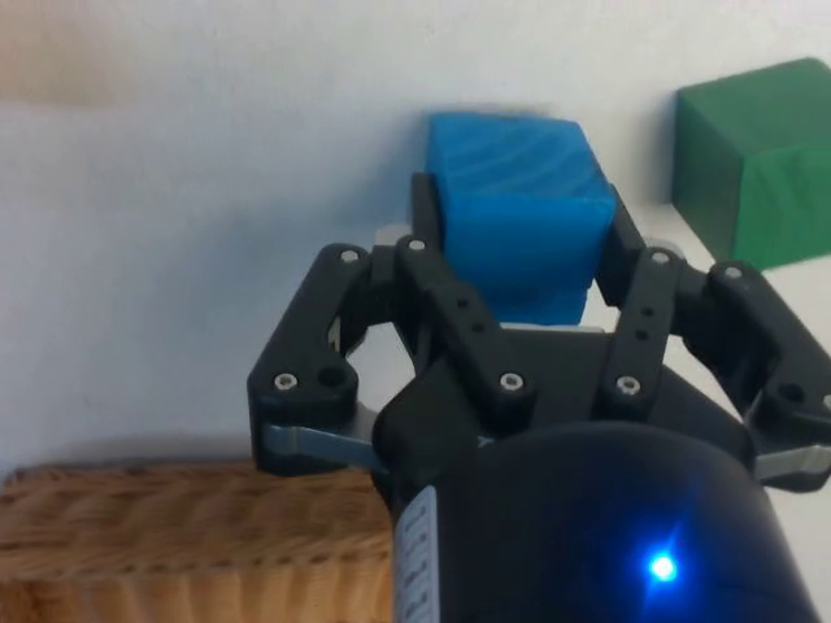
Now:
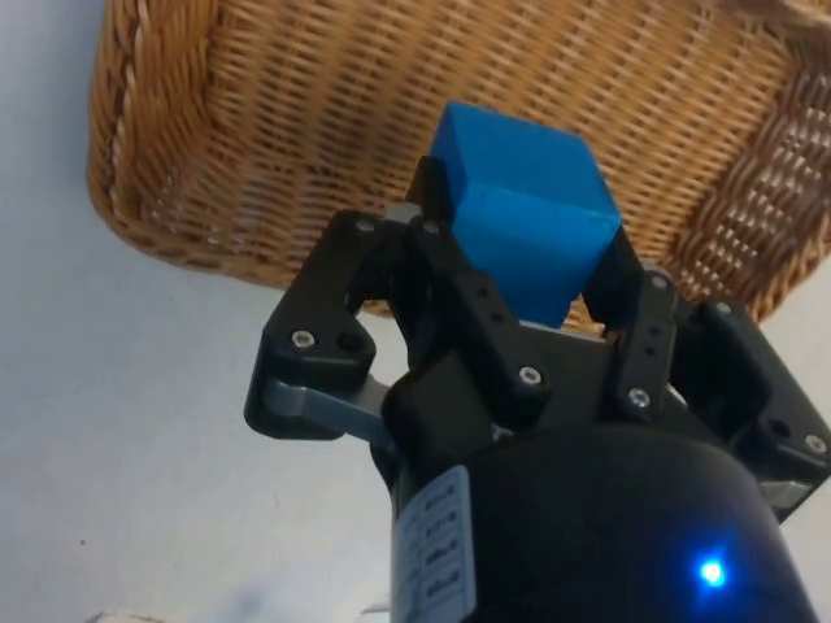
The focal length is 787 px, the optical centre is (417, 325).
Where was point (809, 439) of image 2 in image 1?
moved
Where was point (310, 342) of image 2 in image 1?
moved
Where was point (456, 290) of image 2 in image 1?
moved
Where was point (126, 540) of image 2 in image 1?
out of view
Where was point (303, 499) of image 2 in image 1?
out of view
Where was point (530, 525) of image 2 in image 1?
on the gripper
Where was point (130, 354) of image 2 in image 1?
out of view
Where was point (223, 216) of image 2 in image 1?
out of view
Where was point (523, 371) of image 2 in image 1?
moved
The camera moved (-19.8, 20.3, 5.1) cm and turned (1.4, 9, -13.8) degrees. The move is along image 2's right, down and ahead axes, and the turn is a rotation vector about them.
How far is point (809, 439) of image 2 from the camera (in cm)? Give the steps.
Same point in image 1: it moved, so can't triangulate
Depth by eye ≈ 15.3 cm
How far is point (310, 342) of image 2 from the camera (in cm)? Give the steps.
Same point in image 1: it moved, so can't triangulate
Depth by eye ≈ 14.9 cm
